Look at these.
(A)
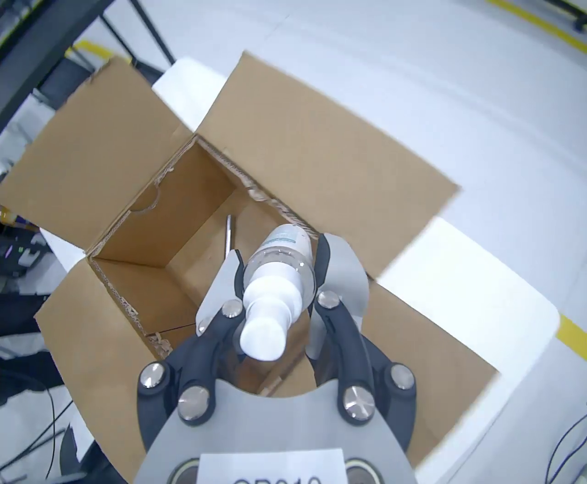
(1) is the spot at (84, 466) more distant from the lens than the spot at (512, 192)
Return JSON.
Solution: {"value": false}
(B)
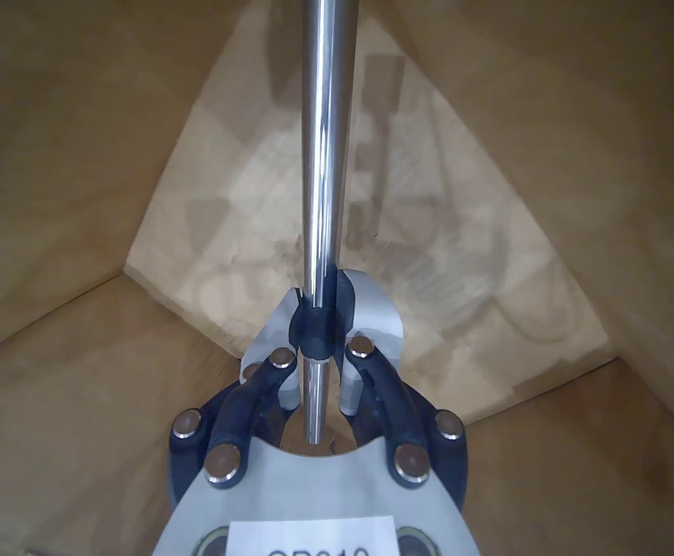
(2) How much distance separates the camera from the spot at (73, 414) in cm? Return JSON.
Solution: {"value_cm": 13.5}
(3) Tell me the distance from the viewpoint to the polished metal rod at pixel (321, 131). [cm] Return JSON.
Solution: {"value_cm": 8.2}
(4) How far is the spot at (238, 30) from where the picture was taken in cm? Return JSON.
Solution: {"value_cm": 10.9}
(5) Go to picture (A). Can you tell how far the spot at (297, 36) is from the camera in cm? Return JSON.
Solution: {"value_cm": 130.7}
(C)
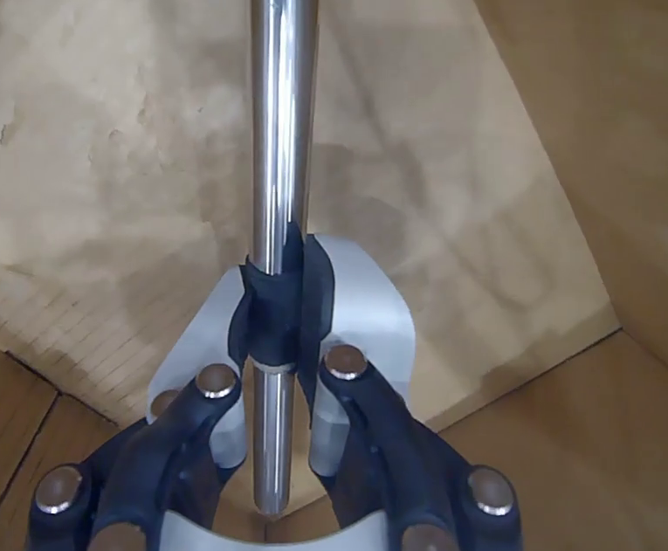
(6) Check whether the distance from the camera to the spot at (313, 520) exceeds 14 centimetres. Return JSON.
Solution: {"value": true}
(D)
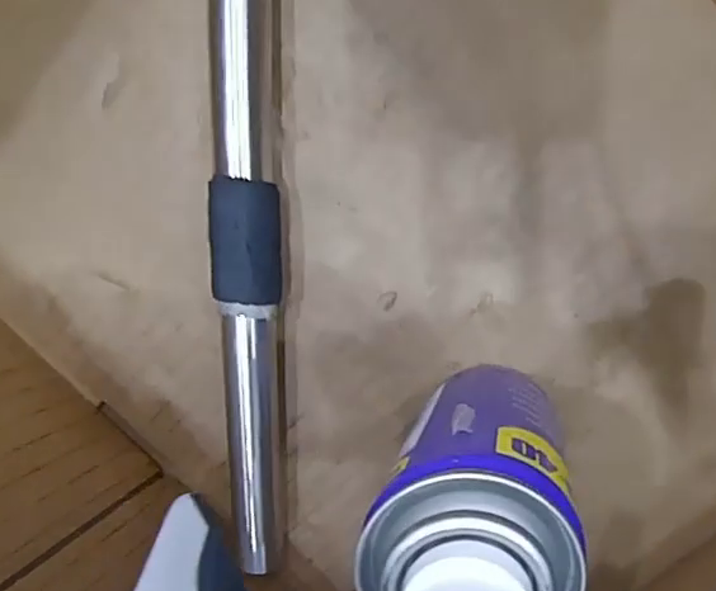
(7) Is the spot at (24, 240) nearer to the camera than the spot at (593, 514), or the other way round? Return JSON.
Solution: {"value": "spot at (593, 514)"}
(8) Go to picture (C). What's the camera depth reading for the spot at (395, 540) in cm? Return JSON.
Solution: {"value_cm": 6.2}
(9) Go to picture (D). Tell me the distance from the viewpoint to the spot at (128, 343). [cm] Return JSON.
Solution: {"value_cm": 22.1}
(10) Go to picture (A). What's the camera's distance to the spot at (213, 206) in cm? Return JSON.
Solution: {"value_cm": 42.7}
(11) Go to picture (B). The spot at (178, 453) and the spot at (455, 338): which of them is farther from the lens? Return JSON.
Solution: {"value": "spot at (455, 338)"}
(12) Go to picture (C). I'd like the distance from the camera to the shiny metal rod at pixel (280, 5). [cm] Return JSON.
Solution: {"value_cm": 8.0}
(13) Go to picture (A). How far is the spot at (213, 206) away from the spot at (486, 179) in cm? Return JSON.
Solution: {"value_cm": 118.0}
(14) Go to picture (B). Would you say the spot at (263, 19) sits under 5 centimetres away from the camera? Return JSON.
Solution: {"value": false}
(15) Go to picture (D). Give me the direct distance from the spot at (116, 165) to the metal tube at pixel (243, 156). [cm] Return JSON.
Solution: {"value_cm": 4.6}
